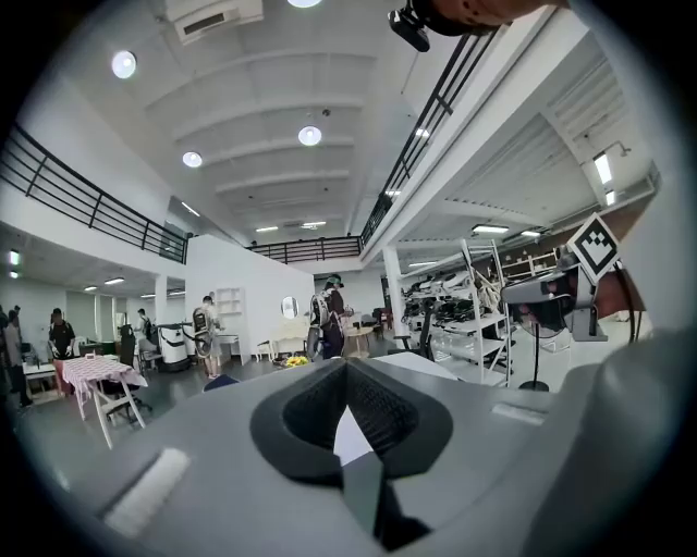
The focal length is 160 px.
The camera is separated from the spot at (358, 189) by five hundred seventy-six centimetres.
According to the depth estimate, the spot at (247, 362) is three hundred thirty-six centimetres from the camera.
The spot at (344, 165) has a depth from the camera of five hundred seventy centimetres.
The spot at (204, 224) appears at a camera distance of five hundred forty-five centimetres.
